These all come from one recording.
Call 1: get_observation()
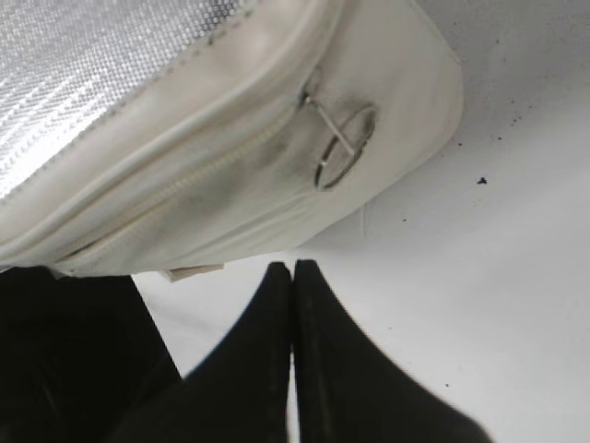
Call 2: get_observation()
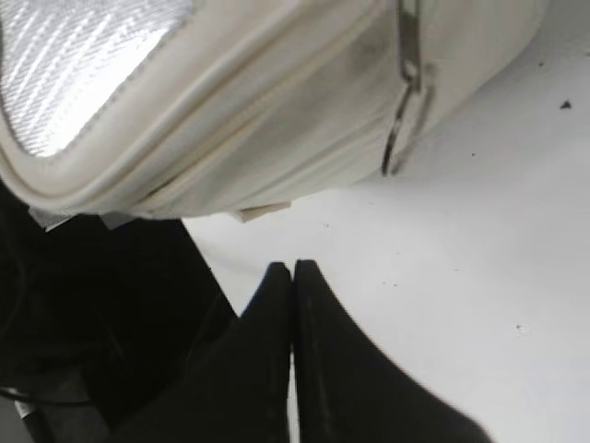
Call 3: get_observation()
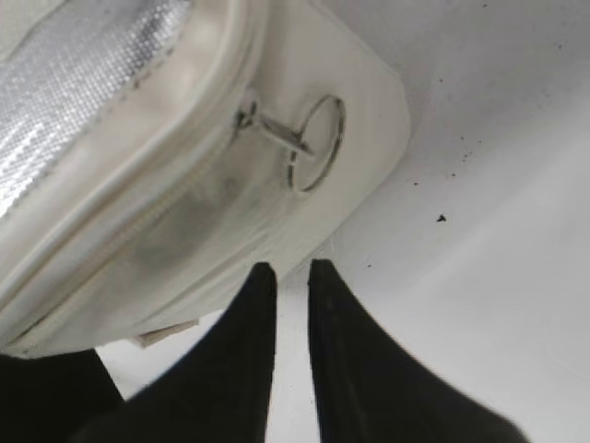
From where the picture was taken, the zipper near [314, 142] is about 12 cm away.
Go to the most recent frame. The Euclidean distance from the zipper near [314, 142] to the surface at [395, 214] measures 8 cm.
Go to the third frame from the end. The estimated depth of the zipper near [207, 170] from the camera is 10 cm.
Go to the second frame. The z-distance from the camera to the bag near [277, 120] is 10 cm.
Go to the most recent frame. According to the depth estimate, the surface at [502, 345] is 18 cm from the camera.
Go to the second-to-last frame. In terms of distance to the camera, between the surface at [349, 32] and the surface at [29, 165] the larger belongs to the surface at [29, 165].
